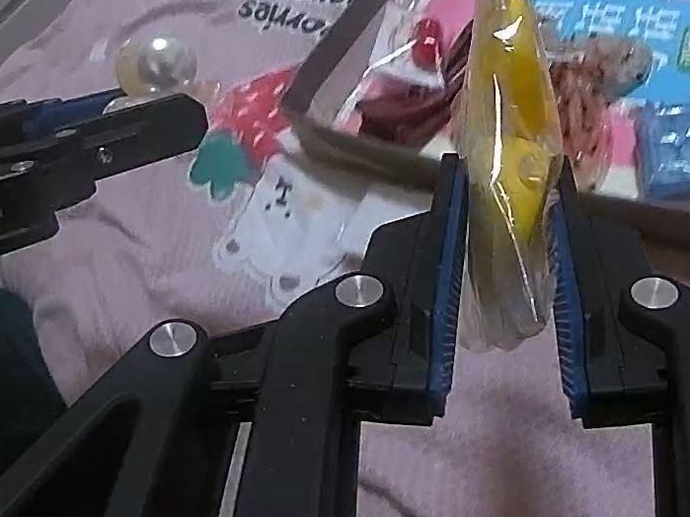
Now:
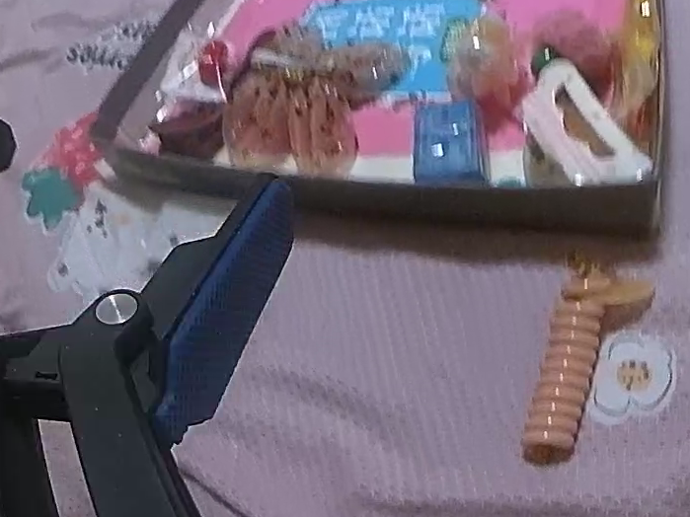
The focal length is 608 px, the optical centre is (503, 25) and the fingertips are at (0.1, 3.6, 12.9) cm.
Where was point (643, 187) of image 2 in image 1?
out of view
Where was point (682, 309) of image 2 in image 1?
out of view
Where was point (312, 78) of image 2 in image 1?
[563, 70]
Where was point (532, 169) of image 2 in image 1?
out of view
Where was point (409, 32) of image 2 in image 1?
[642, 33]
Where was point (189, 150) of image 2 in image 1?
[397, 136]
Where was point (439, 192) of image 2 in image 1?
out of view
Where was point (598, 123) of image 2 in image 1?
out of view
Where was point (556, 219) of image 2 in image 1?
out of view
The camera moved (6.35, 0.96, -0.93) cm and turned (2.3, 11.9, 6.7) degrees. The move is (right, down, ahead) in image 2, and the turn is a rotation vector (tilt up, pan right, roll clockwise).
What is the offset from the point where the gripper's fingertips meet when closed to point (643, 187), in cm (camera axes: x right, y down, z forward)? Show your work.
Match in image 1: out of view, so can't triangulate
Depth ~ 21.2 cm
Right of the camera ~ 5.1 cm
Down from the camera ~ 5.9 cm
From the fingertips = (right, down, depth) - fingertips = (5.1, 5.9, 21.2) - (0.1, 3.6, 12.9) = (5.0, 2.3, 8.3) cm
Between the fingers? no
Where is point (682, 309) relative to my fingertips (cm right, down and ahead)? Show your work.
Match in image 1: out of view, so can't triangulate
Depth ~ 19.8 cm
Right of the camera ~ 6.5 cm
Down from the camera ~ 10.4 cm
From the fingertips = (right, down, depth) - fingertips = (6.5, 10.4, 19.8) - (0.1, 3.6, 12.9) = (6.4, 6.8, 6.9) cm
Between the fingers? no
